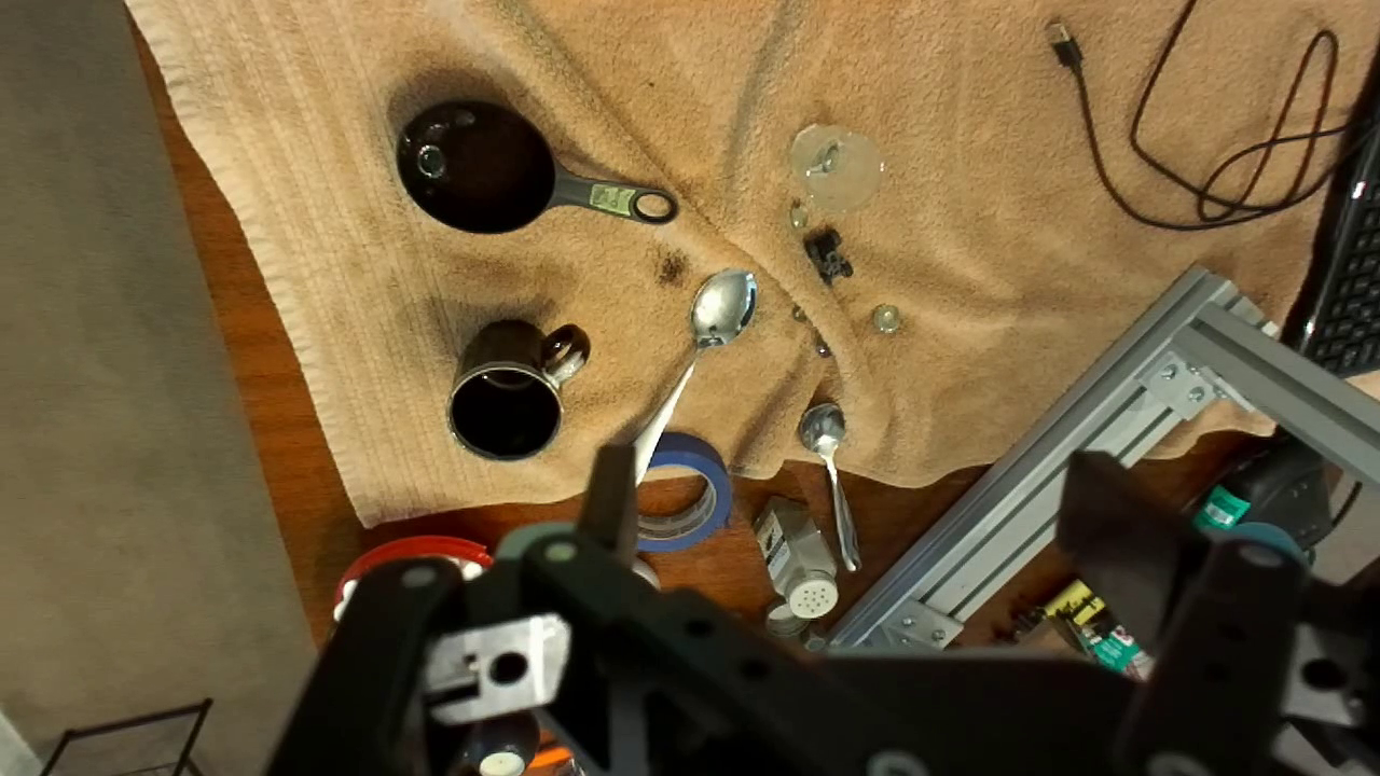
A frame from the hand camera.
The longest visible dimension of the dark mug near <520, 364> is 9.7 centimetres.
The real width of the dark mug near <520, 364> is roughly 6.8 centimetres.
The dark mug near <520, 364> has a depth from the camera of 49.2 centimetres.
